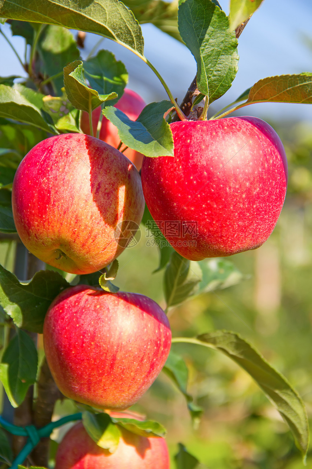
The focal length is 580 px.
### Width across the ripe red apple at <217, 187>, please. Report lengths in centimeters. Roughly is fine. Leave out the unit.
7

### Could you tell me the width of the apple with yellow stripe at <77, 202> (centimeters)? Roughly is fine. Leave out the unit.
7

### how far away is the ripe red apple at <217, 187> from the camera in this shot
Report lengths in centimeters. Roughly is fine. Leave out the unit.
28

